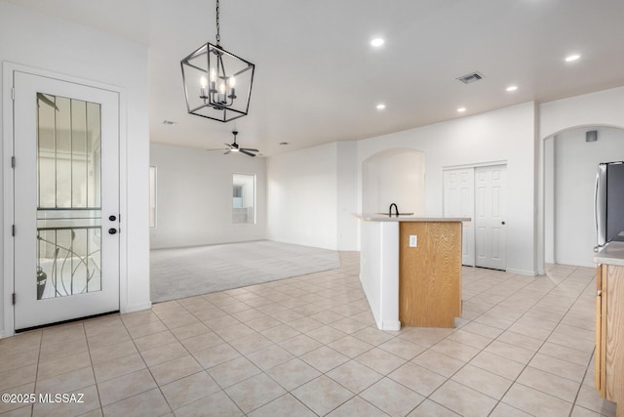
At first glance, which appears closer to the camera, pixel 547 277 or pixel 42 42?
pixel 42 42

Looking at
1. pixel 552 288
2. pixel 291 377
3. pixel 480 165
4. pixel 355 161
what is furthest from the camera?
pixel 355 161

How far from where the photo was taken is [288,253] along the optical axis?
794 cm

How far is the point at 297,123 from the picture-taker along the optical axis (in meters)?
6.75

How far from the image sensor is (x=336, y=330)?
299 centimetres

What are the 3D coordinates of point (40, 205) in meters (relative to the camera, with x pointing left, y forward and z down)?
(2.72, 2.95, -0.03)

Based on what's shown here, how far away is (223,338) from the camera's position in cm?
281

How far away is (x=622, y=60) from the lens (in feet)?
12.2

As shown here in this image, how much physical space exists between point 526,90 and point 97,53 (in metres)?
5.98

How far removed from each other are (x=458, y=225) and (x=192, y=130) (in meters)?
6.48

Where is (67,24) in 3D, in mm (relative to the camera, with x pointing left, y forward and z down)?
(2528, 3041, -1897)

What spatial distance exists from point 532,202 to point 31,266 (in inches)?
279

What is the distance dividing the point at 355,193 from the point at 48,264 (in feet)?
22.5

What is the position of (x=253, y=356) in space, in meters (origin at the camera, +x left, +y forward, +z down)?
(0.49, 2.46, 1.24)

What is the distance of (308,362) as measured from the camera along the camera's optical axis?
2369 millimetres

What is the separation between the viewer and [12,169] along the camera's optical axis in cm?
278

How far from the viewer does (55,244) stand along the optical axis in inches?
119

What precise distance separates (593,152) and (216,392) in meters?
7.69

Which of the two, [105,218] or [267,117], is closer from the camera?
[105,218]

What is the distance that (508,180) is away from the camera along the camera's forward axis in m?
5.50

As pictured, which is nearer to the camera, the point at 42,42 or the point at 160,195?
the point at 42,42

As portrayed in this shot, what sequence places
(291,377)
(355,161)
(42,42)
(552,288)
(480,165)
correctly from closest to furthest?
(291,377) → (42,42) → (552,288) → (480,165) → (355,161)

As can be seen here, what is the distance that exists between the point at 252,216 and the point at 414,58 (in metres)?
8.33
